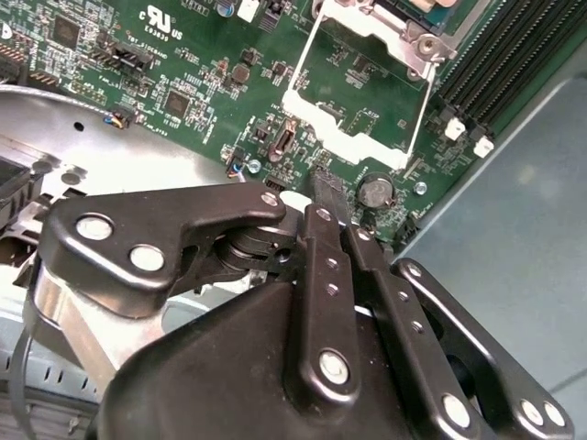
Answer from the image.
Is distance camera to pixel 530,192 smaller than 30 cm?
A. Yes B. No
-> A
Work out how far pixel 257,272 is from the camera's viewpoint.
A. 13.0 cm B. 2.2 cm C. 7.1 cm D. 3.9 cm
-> A
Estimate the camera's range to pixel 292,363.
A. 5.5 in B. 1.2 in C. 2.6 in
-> C
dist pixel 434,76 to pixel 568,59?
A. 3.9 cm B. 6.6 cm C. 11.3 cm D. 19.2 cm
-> B
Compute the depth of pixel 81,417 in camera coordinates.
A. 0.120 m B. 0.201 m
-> B
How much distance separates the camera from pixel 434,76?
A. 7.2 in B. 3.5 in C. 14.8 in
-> A
